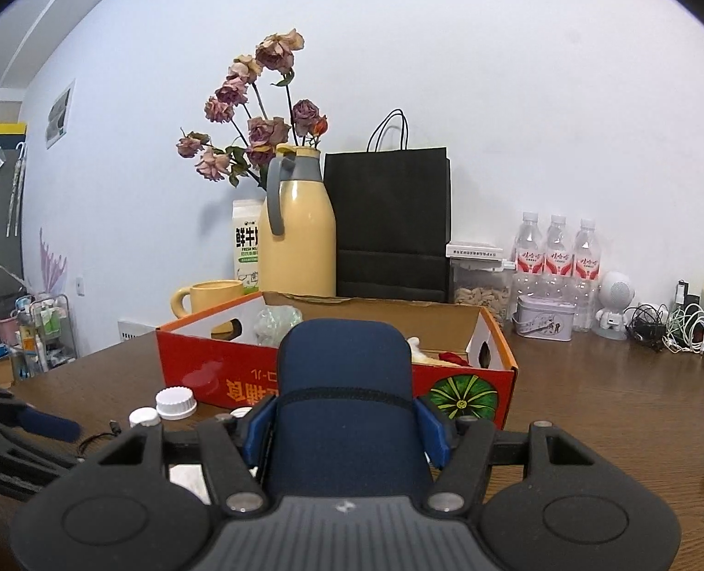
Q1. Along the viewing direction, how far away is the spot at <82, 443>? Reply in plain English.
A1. The camera depth at the spot at <82, 443> is 20.0 cm.

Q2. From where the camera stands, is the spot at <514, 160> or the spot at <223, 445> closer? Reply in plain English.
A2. Of the spot at <514, 160> and the spot at <223, 445>, nearest the camera position is the spot at <223, 445>.

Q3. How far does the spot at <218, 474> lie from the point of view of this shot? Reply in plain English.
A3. In camera coordinates, the spot at <218, 474> has a depth of 6.1 cm.

